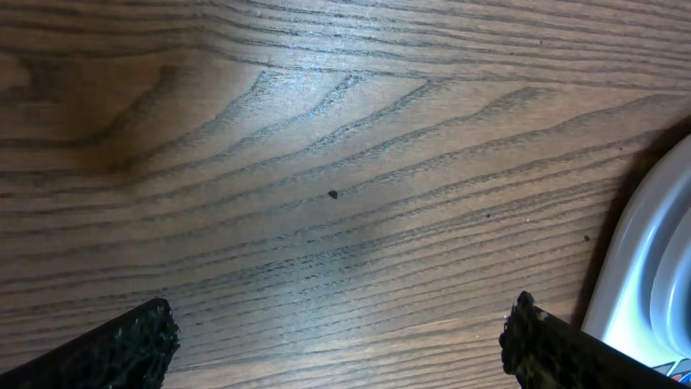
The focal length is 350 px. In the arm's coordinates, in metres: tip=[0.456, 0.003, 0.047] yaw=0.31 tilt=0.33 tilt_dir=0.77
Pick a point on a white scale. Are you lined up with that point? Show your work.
White scale: pixel (639, 309)
Spot straight below the gripper: (306, 238)
Error right in the image ≈ 0.190 m
Error up in the image ≈ -0.061 m
Image right, in the arm's axes = (cos(yaw), sin(yaw)) = (cos(0.31), sin(0.31)) = (0.952, 0.305)
Image up, in the arm's axes = (-sin(yaw), cos(yaw)) = (-0.305, 0.952)
Move = error right * image right + error up * image up = 0.190 * (0.952, 0.305) + (-0.061) * (-0.305, 0.952) = (0.199, 0.000) m
Goal = tip + move = (0.456, 0.003) + (0.199, 0.000) = (0.655, 0.003) m
Distance to move = sqrt(0.199^2 + 0.000^2) = 0.199 m
Lined up (within 0.02 m)? 0.199 >= 0.02, so no
